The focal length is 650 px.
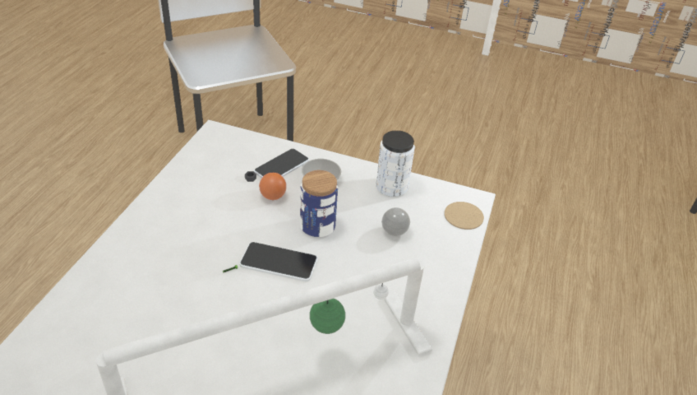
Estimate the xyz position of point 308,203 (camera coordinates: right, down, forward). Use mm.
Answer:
(-88, 14, 1426)

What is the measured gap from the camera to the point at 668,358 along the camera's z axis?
7.110ft

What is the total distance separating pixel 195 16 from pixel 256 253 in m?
1.550

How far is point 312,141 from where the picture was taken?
296.5cm

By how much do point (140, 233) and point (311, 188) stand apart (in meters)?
0.409

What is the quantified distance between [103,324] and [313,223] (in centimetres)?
48.3

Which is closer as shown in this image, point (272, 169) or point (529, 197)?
point (272, 169)

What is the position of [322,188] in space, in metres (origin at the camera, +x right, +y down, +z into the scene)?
(-0.056, -0.019, 1.408)

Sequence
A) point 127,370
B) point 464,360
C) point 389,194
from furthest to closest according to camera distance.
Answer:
1. point 464,360
2. point 389,194
3. point 127,370

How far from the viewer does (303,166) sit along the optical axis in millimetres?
1639

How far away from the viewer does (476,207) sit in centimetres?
159.9

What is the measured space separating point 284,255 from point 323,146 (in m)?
1.552

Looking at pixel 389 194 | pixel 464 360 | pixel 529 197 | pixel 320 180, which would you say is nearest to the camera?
pixel 320 180

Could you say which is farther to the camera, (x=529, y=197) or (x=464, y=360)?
(x=529, y=197)

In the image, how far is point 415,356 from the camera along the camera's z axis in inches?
49.68

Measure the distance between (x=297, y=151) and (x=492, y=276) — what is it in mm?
1038

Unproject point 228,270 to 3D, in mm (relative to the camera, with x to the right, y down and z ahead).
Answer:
(-259, 157, 1393)

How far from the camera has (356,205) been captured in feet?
5.200

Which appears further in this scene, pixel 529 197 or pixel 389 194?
pixel 529 197

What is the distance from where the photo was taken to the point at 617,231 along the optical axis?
2.627 m

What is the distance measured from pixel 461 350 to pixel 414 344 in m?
0.931

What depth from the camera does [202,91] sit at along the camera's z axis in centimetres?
241.6

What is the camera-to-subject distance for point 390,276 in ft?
3.843
